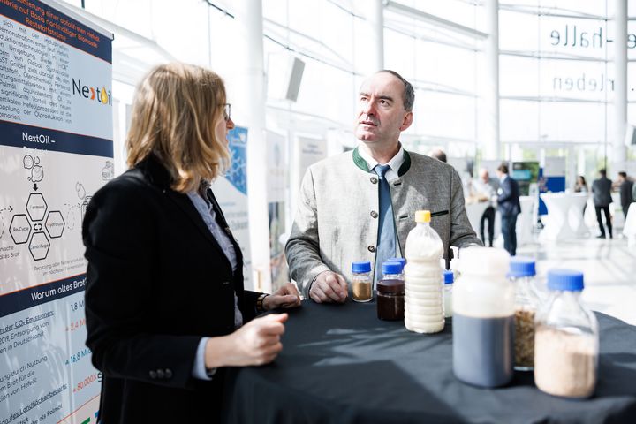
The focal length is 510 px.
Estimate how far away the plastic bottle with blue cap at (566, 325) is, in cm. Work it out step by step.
Edge pixels: (566, 269), (566, 398)
Real span ~ 21.9 cm
Span in the image = 398 - 269 = 129 px
Distance = focal length * real span / span in the image = 510 * 21.9 / 129 = 86.6 cm
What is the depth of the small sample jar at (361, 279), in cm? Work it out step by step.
Edge pixels: (361, 261), (362, 302)
Real span ~ 13.1 cm
Span in the image = sqrt((362 - 361)**2 + (302 - 261)**2) = 41 px
Distance = focal length * real span / span in the image = 510 * 13.1 / 41 = 163.0 cm
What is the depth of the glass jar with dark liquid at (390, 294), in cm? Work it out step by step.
Edge pixels: (390, 260), (390, 320)
Real span ~ 16.2 cm
Span in the image = 320 - 260 = 60 px
Distance = focal length * real span / span in the image = 510 * 16.2 / 60 = 137.7 cm
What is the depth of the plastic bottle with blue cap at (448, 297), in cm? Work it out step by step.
Edge pixels: (448, 270), (448, 318)
Real span ~ 12.7 cm
Span in the image = 318 - 270 = 48 px
Distance = focal length * real span / span in the image = 510 * 12.7 / 48 = 134.9 cm
